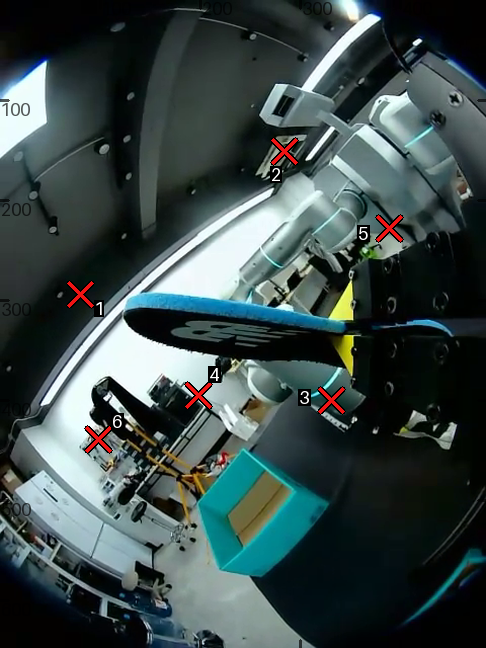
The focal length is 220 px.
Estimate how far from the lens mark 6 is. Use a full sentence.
The camera sees mark 6 at a depth of 2.28 m.

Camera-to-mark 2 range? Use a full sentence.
The photo places mark 2 at a depth of 2.78 m.

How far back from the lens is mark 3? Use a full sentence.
Mark 3 appears at a camera distance of 0.29 m.

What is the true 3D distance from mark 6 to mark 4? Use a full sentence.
The real-world distance between mark 6 and mark 4 is approximately 1.79 m.

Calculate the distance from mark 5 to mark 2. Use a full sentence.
The segment joining mark 5 and mark 2 has a length of 3.42 m.

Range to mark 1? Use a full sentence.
The camera depth at mark 1 is 2.34 m.

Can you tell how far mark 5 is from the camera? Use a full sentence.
Looking through the camera, mark 5 is about 0.63 m away.

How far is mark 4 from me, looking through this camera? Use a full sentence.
Mark 4 is at a depth of 2.97 m.

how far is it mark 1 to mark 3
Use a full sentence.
The distance separating mark 1 and mark 3 is roughly 3.29 m.

